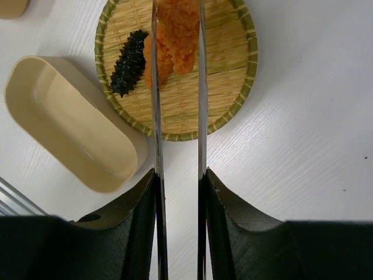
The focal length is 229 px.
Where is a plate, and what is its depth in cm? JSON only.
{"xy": [233, 99], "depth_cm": 24.2}
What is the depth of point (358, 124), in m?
0.239
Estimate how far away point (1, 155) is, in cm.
38.0
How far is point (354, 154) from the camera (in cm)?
25.0
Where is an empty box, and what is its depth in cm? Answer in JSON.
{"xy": [70, 140], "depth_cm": 32.7}
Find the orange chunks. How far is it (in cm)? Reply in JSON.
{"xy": [177, 30], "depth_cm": 19.7}
